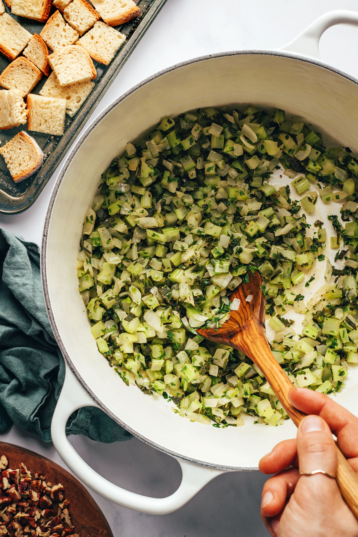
**Give the true size of the dutch oven handle at x=102, y=484 along its longest axis. In millimeters, please. Tell me briefly.**
108 mm or so.

**depth from camera for the gold ring
In millimeters, please. Answer in a sentence.**
That's 272 mm.

**How much length does the gold ring have? In millimeters, please. Answer in a sentence.**
I make the gold ring about 19 mm.

**What depth would a depth sensor at the camera report for the dutch oven handle at x=102, y=484? In millimeters, please. Tell me briefly.**
Depth: 341 mm.

